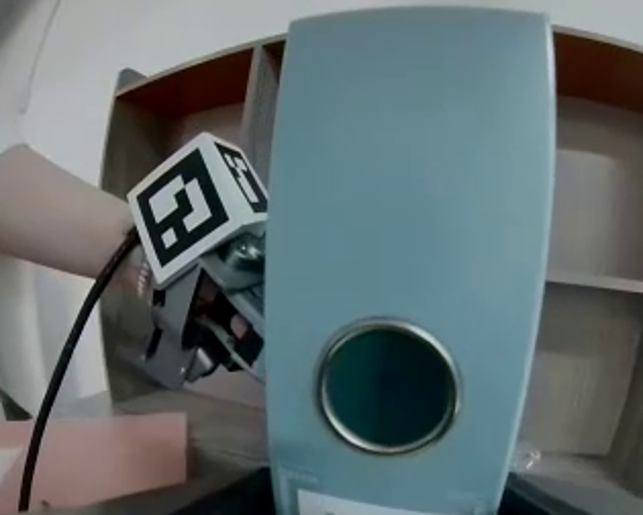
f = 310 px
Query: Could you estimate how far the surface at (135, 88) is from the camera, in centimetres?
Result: About 50.4 cm from the camera.
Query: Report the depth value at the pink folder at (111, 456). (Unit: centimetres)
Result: It's 28.2 cm away.
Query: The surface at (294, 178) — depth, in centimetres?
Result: Close to 7.1 cm.
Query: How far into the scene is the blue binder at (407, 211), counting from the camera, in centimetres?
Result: The blue binder at (407, 211) sits about 6.3 cm away.
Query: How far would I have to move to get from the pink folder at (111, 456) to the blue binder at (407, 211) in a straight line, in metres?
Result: Around 0.411 m.
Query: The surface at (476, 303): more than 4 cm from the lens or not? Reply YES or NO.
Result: YES
